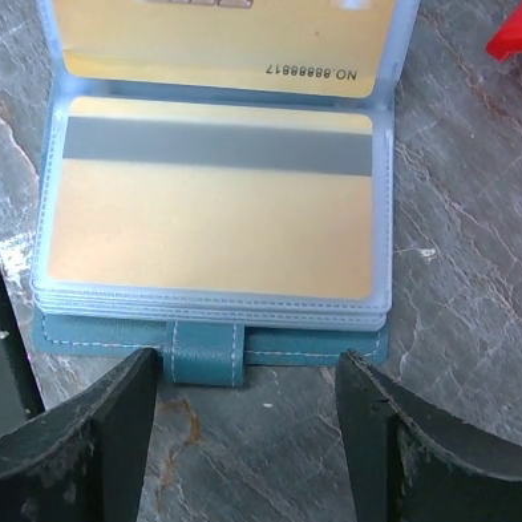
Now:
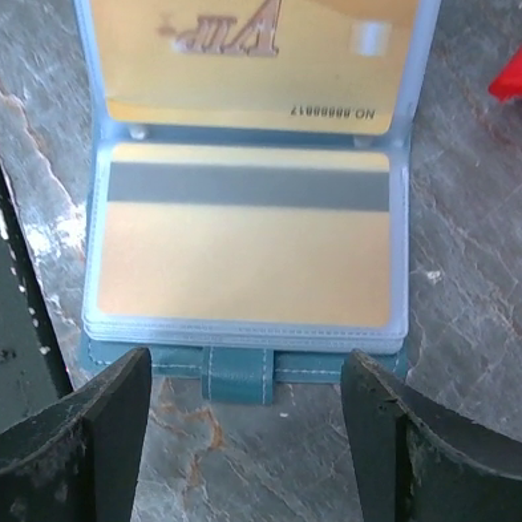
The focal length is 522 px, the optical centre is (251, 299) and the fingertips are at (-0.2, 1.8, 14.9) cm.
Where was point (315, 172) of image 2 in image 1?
[291, 132]
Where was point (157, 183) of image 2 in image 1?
[118, 140]
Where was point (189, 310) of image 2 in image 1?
[150, 278]
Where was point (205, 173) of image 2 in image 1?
[171, 130]
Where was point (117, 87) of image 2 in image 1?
[74, 37]
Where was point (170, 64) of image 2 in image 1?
[132, 13]
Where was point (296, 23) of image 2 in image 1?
out of view
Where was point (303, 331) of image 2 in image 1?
[277, 302]
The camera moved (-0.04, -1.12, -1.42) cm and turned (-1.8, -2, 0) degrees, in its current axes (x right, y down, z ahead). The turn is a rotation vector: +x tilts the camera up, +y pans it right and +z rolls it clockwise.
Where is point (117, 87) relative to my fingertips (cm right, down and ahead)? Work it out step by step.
Same point in image 1: (74, 37)
Lens distortion: small
Corrected for the turn = (74, 37) rotated by (1.8, 2, 0) degrees = (91, 19)
Shift in y = 19 - 87 = -68 px
Pixels from centre = 19 - 299 = -280 px
Depth = (focal length * move down - pixels from centre * move ahead) / shift = (522 * (-1.12) - (-280) * (-1.42)) / (-68) = (-584.64 - 397.6) / (-68) = -982.24 / (-68) = 14.4 cm
Right of the camera = (x - centre x) * depth / focal length = (117 - 251) * 14.4 / 522 = -3.7 cm
Down from the camera = (y - centre y) * depth / focal length = (87 - 299) * 14.4 / 522 = -5.8 cm
Offset = (right, down, depth) - fingertips = (-3.7, -5.8, 14.4) - (-0.2, 1.8, 14.9) = (-3.5, -7.6, -0.5) cm
Would the fingertips close on that exact spot? no
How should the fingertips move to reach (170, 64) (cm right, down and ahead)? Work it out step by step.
Same point in image 1: (132, 13)
Lens distortion: small
Corrected for the turn = (132, 13) rotated by (1.8, 2, 0) degrees = (149, -6)
Shift in y = -6 - 64 = -70 px
Pixels from centre = -6 - 299 = -305 px
Depth = (focal length * move down - pixels from centre * move ahead) / shift = (522 * (-1.12) - (-305) * (-1.42)) / (-70) = (-584.64 - 433.1) / (-70) = -1017.74 / (-70) = 14.5 cm
Right of the camera = (x - centre x) * depth / focal length = (170 - 251) * 14.5 / 522 = -2.2 cm
Down from the camera = (y - centre y) * depth / focal length = (64 - 299) * 14.5 / 522 = -6.5 cm
Offset = (right, down, depth) - fingertips = (-2.2, -6.5, 14.5) - (-0.2, 1.8, 14.9) = (-2.0, -8.3, -0.4) cm
Would the fingertips close on that exact spot? no
